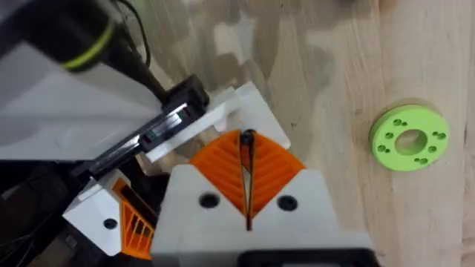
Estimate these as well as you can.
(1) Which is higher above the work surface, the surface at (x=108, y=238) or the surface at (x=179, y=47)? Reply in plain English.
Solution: It's the surface at (x=108, y=238).
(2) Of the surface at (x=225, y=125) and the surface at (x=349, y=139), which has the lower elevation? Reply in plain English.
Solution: The surface at (x=349, y=139) is lower.
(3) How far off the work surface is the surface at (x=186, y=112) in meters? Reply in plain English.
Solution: Its height is 0.187 metres.
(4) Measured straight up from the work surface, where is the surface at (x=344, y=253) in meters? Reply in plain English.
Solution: It's 0.287 metres up.
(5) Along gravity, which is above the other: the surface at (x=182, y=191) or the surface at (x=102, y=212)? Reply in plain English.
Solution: The surface at (x=182, y=191) is higher.
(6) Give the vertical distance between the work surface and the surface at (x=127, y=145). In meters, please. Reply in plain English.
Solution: Its height is 0.196 metres.
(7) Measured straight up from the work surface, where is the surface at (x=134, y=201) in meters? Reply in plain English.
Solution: Its height is 0.175 metres.
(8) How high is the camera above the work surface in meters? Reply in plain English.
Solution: The camera is at 0.343 metres.
